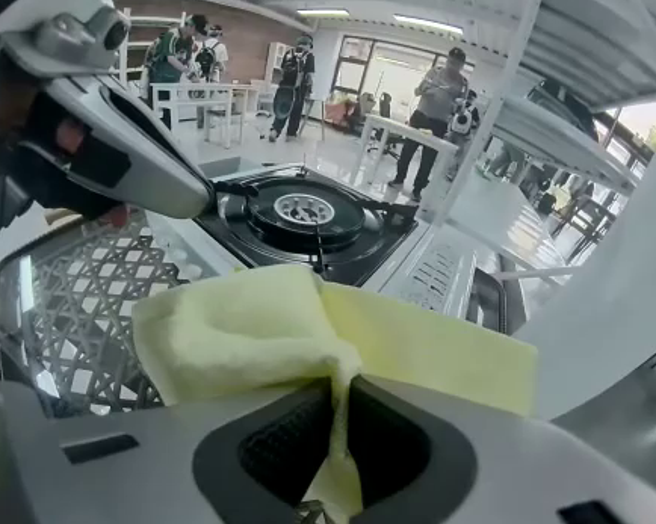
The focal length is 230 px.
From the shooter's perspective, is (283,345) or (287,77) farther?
(287,77)

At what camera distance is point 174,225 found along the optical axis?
7.34 inches

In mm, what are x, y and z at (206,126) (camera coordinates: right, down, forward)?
(-1691, -1860, 2677)

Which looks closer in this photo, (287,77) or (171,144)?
(171,144)

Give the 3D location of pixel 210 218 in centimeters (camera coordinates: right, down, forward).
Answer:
(-11.3, -4.2, 20.6)

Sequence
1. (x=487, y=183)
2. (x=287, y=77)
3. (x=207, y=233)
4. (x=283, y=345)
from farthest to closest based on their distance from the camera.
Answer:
(x=287, y=77)
(x=487, y=183)
(x=207, y=233)
(x=283, y=345)

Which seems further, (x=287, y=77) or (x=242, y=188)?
(x=287, y=77)

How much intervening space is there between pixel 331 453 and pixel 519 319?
4.289 ft

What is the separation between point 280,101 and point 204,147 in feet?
4.860

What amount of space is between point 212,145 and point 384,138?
7.130 feet

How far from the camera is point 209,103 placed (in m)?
2.246

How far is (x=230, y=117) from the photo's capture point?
245.1 centimetres

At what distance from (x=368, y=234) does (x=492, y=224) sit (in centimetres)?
81.7

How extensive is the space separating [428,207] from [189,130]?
3.715m

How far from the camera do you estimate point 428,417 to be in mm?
59

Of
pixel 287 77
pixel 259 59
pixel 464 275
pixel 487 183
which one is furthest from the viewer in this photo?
pixel 259 59

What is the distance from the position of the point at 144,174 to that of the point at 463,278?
26.7cm

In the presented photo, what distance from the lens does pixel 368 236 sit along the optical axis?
23.7 cm

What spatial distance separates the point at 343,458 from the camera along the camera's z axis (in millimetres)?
92

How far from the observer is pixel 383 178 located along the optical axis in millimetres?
2824

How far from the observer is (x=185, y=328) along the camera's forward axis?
102mm

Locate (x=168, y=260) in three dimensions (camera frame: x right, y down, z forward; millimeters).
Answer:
(-214, -2, 273)

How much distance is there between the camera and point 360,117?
4.181 m
